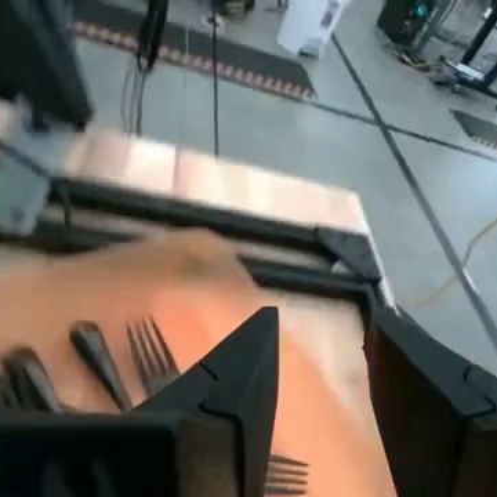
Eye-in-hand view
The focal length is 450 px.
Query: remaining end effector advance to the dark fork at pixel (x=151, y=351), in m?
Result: 0.174 m.
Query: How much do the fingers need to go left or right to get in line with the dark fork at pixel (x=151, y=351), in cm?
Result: Left 10.2 cm.
